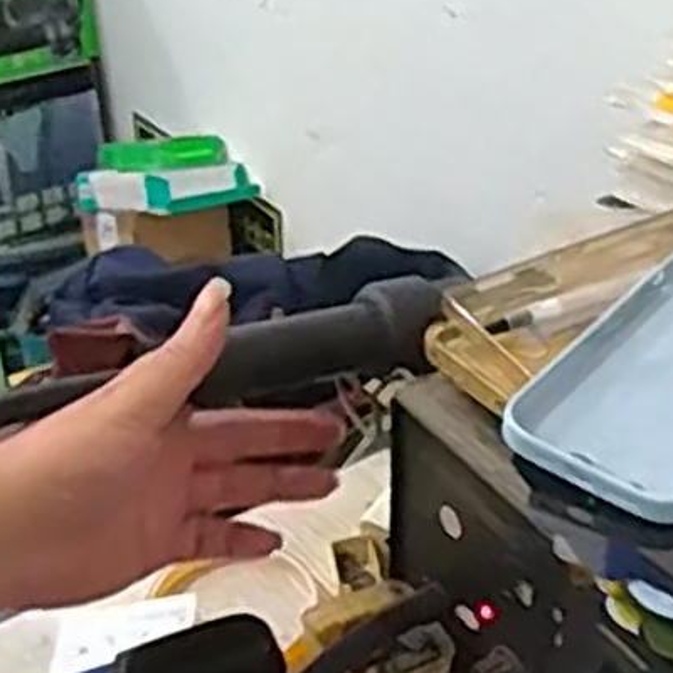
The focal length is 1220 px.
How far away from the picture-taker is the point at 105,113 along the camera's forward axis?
1.638 meters

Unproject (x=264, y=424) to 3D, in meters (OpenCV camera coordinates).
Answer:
(-0.032, 0.039, 0.543)

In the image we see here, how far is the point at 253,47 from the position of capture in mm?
1311

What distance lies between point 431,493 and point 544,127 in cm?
54.8

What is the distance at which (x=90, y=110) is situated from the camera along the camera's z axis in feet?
5.366

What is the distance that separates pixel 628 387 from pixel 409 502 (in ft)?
0.423

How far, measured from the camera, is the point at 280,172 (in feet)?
4.428

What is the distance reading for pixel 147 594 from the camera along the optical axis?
59.0 centimetres

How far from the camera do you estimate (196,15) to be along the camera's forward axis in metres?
1.389

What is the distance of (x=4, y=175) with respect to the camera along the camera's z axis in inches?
64.09

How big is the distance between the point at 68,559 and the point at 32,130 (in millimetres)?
1242

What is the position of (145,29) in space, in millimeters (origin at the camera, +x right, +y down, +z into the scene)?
(-236, -380, 1510)

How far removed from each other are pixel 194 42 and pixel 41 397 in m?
1.010

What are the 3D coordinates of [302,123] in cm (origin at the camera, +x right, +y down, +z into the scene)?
(-3.6, -22.5, 128.8)

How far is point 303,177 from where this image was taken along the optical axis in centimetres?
129.7

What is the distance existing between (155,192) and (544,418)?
3.168 feet

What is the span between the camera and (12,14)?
5.194 feet
